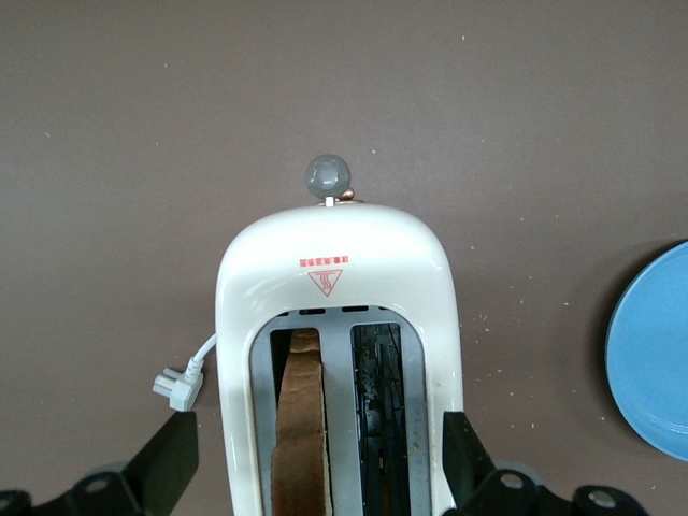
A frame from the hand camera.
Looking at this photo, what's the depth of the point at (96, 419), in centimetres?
Roughly 39.0 centimetres.
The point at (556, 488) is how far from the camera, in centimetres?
Roughly 38.2 centimetres.
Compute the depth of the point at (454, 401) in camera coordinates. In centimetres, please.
Roughly 21.3 centimetres.
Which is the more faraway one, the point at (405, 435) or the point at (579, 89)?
The point at (579, 89).
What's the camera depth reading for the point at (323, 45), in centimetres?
Roughly 35.2 centimetres.
